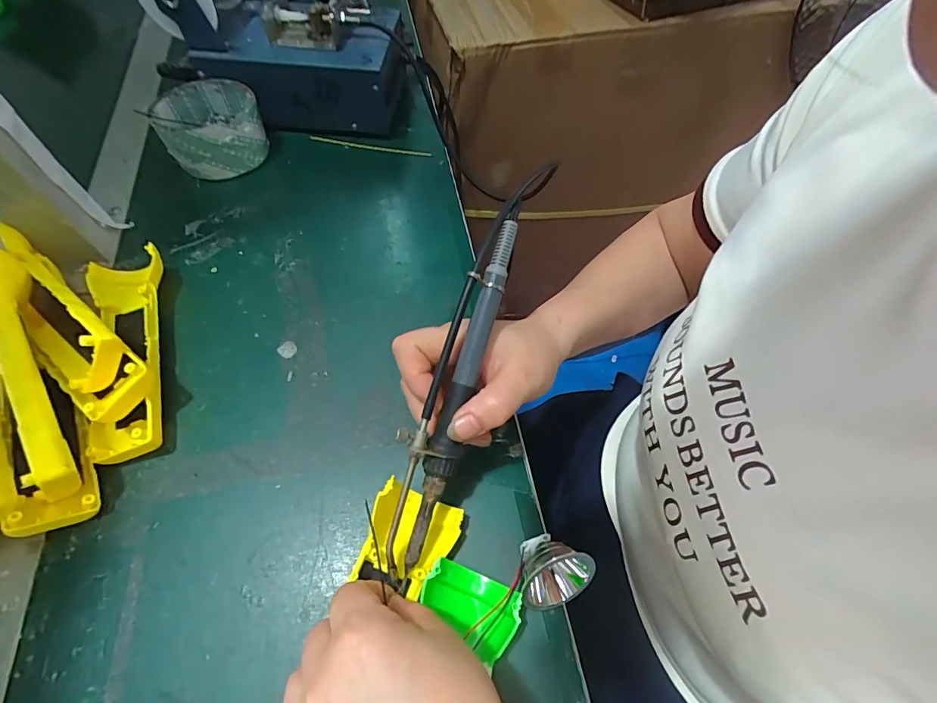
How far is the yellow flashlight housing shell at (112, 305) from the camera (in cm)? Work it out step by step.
Edge pixels: (146, 243), (146, 454)
True span ≈ 15.0 cm
Span in pixels = 454 − 243 = 211 px
Focal length ≈ 450 px
Depth = focal length × true span ÷ span in pixels = 450 × 15.0 ÷ 211 = 32.0 cm
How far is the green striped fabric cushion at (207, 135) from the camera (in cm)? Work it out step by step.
Edge pixels: (151, 124), (263, 124)
True span ≈ 10.9 cm
Span in pixels = 263 − 151 = 112 px
Depth = focal length × true span ÷ span in pixels = 450 × 10.9 ÷ 112 = 43.8 cm
